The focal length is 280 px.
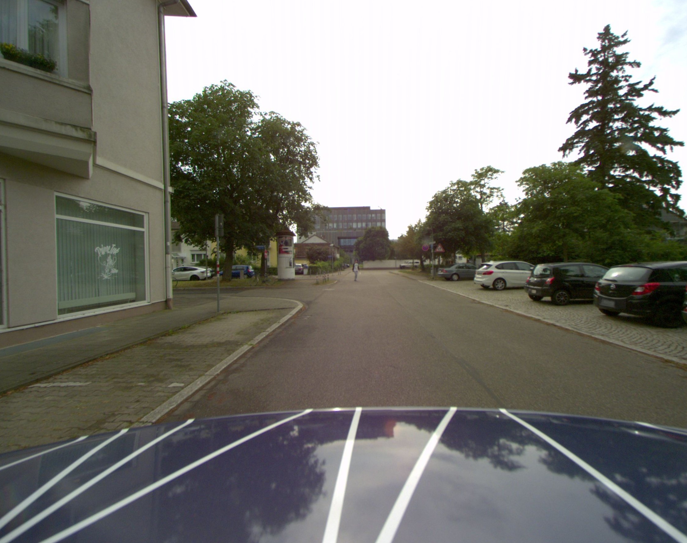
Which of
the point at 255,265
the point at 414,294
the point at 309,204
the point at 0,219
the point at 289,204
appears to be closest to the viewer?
the point at 0,219

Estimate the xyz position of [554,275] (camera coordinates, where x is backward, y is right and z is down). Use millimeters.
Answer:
(-9322, 7384, 154)

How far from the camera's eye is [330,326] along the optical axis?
7.53 metres

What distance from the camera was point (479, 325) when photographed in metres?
7.19

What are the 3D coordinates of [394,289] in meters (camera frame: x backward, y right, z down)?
(-16.66, 3.13, 1.06)

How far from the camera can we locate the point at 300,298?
45.0 ft

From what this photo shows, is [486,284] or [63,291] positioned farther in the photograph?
[486,284]

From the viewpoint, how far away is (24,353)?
5.45 metres

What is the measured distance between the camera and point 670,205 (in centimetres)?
2802

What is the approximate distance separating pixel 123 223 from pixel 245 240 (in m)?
11.6

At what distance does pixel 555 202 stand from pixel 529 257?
49.9ft

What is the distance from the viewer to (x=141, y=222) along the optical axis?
27.6ft

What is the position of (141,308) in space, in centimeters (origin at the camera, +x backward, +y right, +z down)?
(-838, -574, 105)

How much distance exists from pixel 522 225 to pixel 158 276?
20.4 m

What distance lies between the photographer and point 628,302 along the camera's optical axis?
6.42 meters

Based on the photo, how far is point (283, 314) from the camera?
924 cm

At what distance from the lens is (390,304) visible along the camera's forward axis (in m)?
11.1

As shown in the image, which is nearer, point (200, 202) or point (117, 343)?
point (117, 343)

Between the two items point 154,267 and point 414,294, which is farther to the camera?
point 414,294

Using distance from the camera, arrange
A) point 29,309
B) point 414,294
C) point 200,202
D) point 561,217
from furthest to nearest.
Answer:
point 200,202, point 561,217, point 414,294, point 29,309

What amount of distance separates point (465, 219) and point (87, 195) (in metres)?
23.8

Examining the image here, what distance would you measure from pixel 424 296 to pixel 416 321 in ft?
20.1

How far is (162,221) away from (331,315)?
20.0 feet
